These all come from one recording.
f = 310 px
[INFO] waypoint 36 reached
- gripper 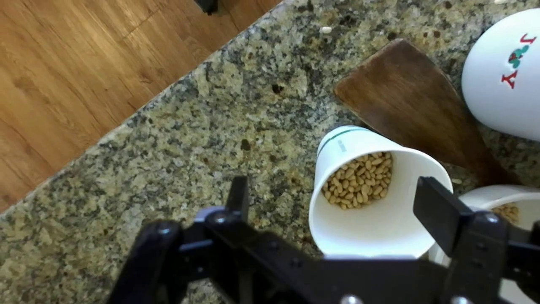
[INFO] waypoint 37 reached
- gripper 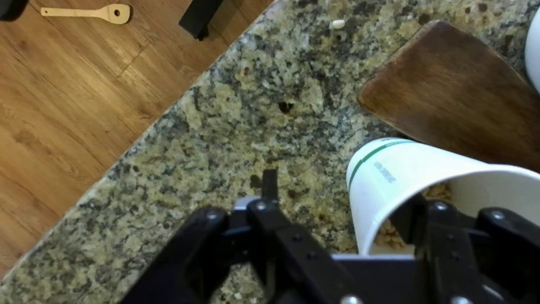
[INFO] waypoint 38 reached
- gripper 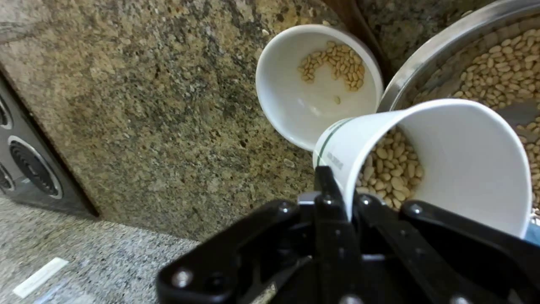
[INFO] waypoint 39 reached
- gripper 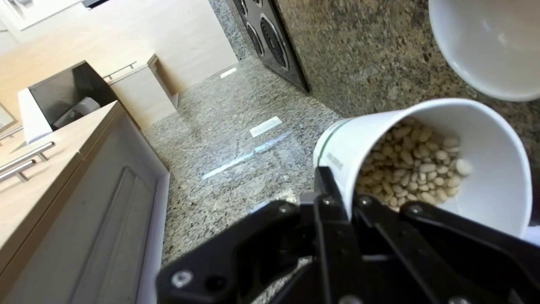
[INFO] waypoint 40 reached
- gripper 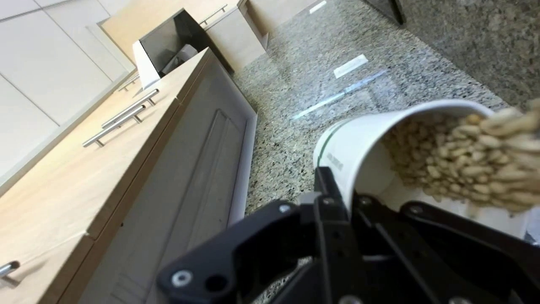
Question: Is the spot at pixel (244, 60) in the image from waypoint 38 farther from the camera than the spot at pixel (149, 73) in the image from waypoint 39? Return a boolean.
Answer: False

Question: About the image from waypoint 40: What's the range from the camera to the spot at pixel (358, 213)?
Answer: About 120 millimeters

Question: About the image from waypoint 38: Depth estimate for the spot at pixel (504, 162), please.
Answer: About 158 millimeters

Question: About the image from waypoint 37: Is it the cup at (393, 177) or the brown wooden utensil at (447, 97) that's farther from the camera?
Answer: The brown wooden utensil

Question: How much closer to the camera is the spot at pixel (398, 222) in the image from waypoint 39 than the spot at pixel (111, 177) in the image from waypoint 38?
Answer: 683 millimeters

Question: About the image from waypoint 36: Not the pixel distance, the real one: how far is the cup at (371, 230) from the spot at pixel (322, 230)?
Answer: About 50 millimeters

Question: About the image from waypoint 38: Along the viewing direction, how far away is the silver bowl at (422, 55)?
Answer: About 226 millimeters

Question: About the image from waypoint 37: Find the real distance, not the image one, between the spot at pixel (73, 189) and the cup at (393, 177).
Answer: About 1355 millimeters

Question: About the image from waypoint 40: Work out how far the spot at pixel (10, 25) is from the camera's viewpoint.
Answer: About 1385 millimeters

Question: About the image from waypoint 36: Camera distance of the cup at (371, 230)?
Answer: About 246 millimeters

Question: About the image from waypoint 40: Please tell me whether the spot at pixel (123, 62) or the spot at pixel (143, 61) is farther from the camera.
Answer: The spot at pixel (123, 62)

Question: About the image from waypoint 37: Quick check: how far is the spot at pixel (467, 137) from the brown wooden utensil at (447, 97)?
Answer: About 33 millimeters

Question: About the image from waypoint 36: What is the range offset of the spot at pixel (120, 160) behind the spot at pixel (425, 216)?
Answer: About 163 millimeters

